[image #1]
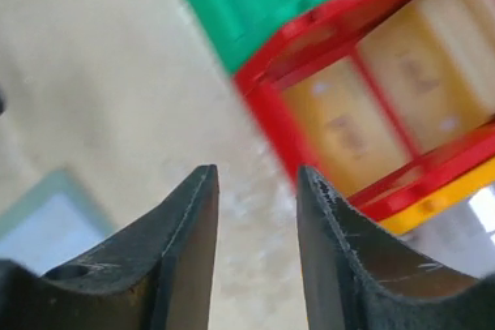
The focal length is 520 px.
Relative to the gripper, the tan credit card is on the right.
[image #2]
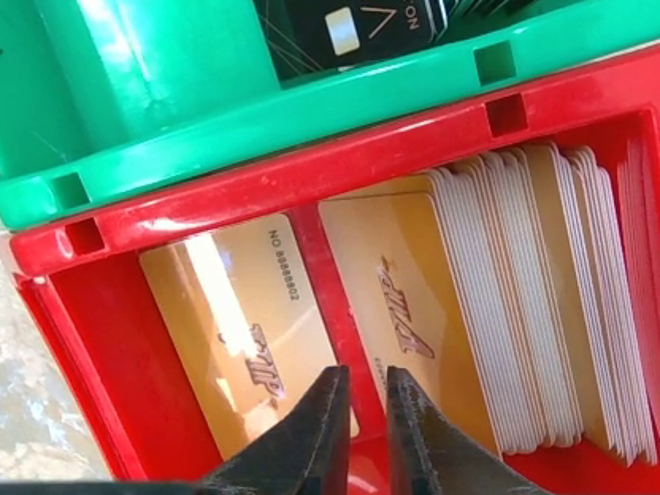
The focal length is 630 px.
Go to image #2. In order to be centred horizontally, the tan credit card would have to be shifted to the right.
